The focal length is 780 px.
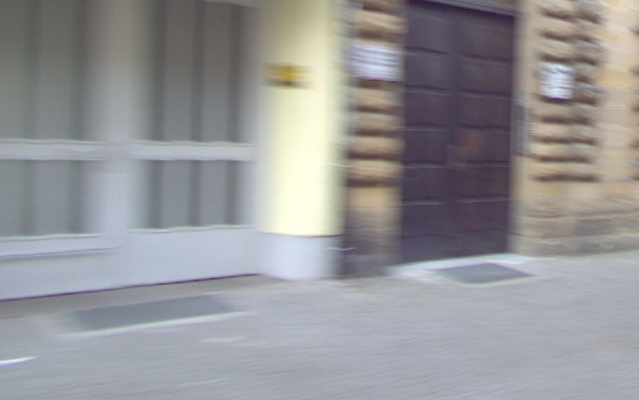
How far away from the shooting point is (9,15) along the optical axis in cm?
622

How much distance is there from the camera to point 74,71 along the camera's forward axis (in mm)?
6492

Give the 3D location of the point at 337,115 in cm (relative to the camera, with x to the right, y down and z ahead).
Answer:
(18, -73, 715)

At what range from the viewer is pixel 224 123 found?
23.5 ft

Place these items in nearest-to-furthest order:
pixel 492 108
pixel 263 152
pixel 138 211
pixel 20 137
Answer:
pixel 20 137 → pixel 138 211 → pixel 263 152 → pixel 492 108

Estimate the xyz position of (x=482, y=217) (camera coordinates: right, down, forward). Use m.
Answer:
(1.82, 0.20, 8.58)

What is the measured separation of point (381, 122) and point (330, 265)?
1.35 meters

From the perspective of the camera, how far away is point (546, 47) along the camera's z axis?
8.43m

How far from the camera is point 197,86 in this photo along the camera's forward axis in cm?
695

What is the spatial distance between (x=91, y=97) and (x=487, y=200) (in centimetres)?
422

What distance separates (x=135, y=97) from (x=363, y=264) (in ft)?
7.93

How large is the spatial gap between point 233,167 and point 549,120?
12.0 feet

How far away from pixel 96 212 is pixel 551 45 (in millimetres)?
4991

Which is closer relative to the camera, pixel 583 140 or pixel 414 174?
pixel 414 174

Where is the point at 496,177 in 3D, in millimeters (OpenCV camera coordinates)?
(1983, -227, 8588)

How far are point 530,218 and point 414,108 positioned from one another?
1.95m

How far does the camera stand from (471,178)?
8.39 metres

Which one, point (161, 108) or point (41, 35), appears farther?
point (161, 108)

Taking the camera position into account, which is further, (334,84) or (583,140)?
(583,140)

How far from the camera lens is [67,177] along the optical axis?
6541mm

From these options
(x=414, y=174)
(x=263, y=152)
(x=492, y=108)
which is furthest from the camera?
(x=492, y=108)

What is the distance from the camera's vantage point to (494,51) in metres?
8.40

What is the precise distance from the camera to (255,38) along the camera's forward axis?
7.19m
